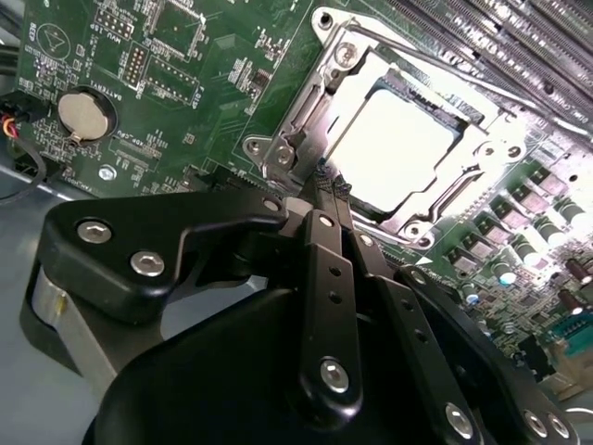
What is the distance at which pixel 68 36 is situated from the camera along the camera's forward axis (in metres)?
0.137

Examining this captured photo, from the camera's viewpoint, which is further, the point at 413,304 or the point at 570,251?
the point at 570,251

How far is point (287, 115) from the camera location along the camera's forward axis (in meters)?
0.145

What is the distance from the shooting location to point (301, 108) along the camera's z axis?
14.2 cm

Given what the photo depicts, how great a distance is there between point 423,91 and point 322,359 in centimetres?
11.2

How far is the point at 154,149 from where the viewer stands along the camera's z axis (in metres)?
0.161

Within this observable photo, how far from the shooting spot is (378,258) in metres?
0.118

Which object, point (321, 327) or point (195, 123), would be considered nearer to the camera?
point (321, 327)

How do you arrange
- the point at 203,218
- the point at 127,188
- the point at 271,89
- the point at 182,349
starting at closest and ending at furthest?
the point at 182,349 < the point at 203,218 < the point at 271,89 < the point at 127,188

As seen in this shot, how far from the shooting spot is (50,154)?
0.165 metres

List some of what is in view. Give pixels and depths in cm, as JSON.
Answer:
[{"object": "thin silver cpu cover", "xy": [477, 138], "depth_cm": 14.5}, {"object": "green motherboard", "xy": [194, 83], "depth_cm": 14.4}]

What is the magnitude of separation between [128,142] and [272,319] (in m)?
0.119

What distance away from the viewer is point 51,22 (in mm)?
135

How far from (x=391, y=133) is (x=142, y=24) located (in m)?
0.102

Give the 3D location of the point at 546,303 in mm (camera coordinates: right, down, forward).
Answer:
(138, 45, 199)

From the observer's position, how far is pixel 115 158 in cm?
16.4

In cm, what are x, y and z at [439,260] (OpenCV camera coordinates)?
(7.3, 2.0, 18.6)
